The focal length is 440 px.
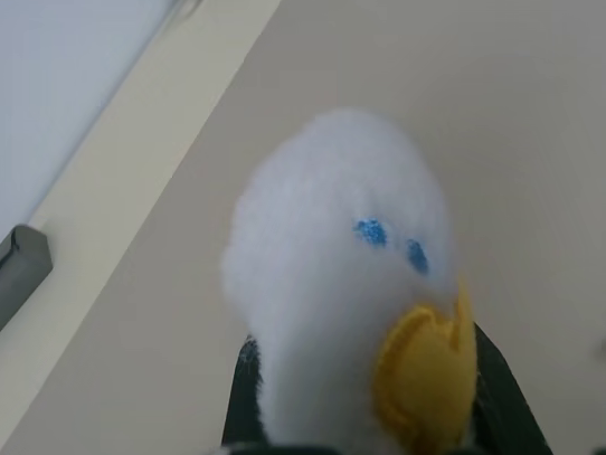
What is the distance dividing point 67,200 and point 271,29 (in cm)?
29.3

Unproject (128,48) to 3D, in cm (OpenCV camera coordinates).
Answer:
(-21.3, -21.8, 54.4)

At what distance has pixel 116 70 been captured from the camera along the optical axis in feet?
1.779

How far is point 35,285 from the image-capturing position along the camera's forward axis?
0.443 metres

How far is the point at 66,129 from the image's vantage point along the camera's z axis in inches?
20.50

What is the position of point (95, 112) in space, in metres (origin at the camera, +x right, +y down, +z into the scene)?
(-0.249, -0.139, 0.538)

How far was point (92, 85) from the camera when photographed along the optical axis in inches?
20.81

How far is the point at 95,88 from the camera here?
532 millimetres

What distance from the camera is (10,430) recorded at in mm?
348

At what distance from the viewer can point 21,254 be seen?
0.440 metres

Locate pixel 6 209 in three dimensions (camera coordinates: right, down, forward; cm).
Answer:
(-32.8, -2.0, 49.6)

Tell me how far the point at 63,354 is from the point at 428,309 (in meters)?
0.369

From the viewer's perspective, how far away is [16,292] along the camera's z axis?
43.9cm

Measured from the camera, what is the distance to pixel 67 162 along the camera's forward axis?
0.530m
